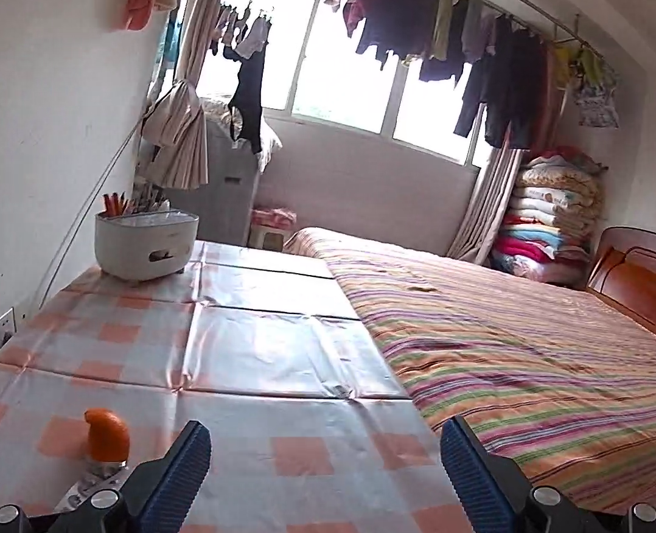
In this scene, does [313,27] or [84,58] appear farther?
[313,27]

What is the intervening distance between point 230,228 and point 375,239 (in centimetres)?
119.1

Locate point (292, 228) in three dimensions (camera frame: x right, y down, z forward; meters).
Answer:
(-0.228, -0.248, 2.413)

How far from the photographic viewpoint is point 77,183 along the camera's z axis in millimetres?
903

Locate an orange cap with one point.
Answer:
(107, 436)

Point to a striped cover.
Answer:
[538, 350]

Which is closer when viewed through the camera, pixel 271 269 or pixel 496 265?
pixel 271 269

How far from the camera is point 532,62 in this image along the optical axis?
6.840ft

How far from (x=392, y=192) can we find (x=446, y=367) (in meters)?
2.390

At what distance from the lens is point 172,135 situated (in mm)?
1495

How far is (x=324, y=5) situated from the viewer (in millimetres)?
2299

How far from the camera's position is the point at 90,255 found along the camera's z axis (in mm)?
1093

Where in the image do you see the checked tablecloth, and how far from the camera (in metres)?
[265, 350], 0.506 metres

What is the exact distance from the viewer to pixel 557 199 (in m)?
2.273

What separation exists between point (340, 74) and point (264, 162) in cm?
106.7

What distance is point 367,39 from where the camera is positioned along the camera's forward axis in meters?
2.138

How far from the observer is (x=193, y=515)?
0.221 m

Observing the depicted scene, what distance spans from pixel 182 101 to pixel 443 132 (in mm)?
2091

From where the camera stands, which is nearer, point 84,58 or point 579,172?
point 84,58

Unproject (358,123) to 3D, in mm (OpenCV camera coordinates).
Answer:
(223, -1080, 2672)
